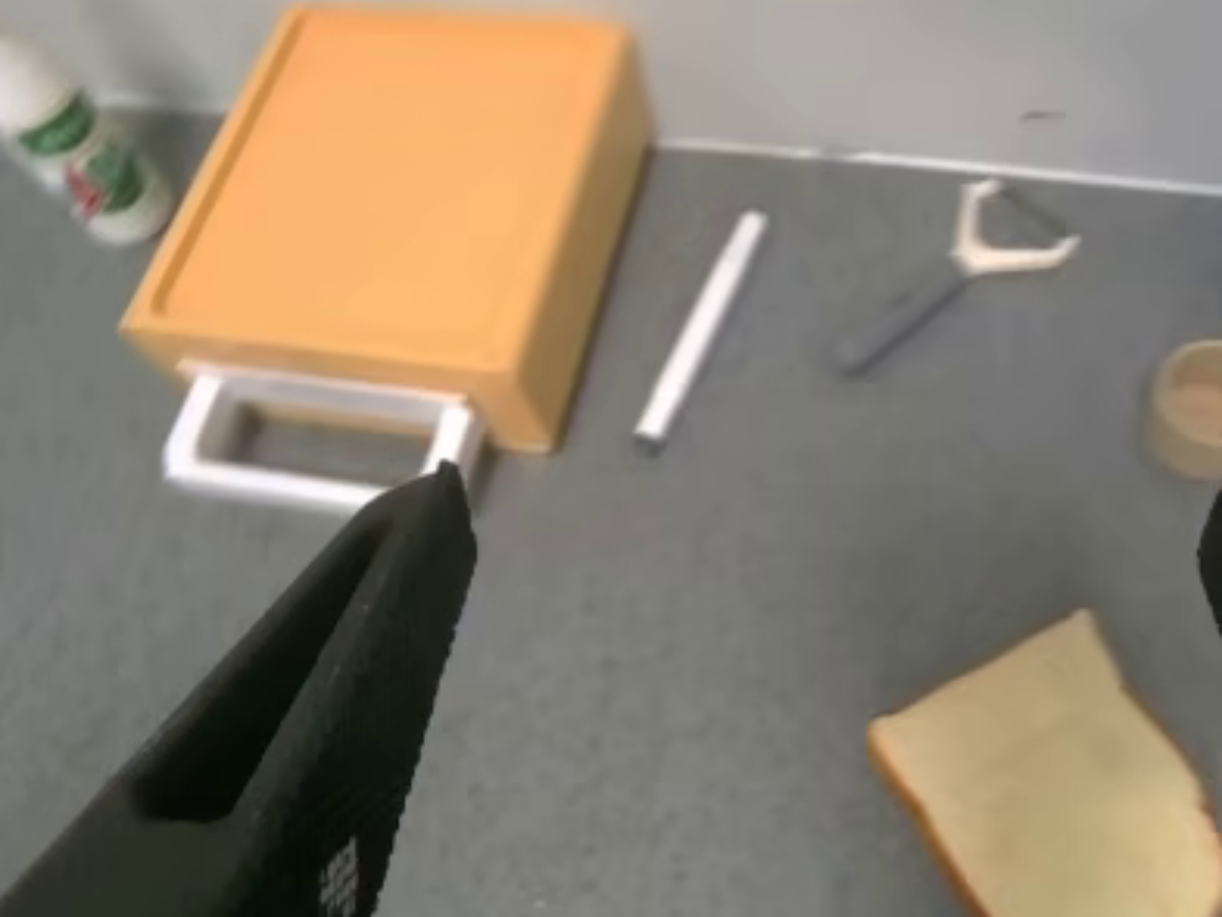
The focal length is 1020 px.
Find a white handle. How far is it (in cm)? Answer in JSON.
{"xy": [201, 438], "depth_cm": 48.3}
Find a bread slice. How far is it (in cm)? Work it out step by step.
Pixel: (1039, 775)
Edges: (959, 883), (1173, 743)
Apparent size = √((1173 - 959)² + (883 - 743)²) = 256 px
Actual size ≈ 10.3 cm
Distance = focal length × actual size / apparent size = 1020 × 10.3 / 256 = 41.0 cm
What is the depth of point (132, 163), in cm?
55.5
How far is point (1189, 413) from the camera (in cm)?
46.3
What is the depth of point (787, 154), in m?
0.57
